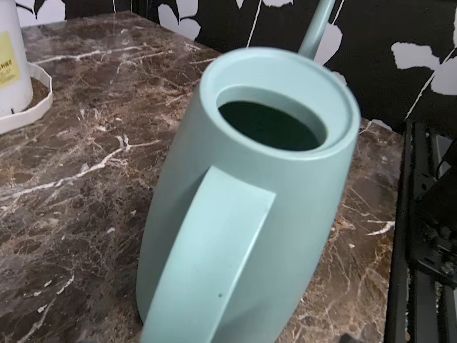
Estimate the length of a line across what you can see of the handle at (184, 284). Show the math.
Physical size ~ 2.4 cm
Endpoints: (161, 274), (227, 304)
Apparent size = sqrt((227 - 161)**2 + (304 - 274)**2) = 72 px
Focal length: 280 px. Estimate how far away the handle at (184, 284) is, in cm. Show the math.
Distance from the camera = focal length * physical size / apparent size = 280 * 2.4 / 72 = 9.3 cm
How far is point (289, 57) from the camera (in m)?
0.156
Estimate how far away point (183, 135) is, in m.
0.133
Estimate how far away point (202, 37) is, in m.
0.737
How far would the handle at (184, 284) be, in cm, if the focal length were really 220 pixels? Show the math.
Distance from the camera = focal length * physical size / apparent size = 220 * 2.4 / 72 = 7.3 cm
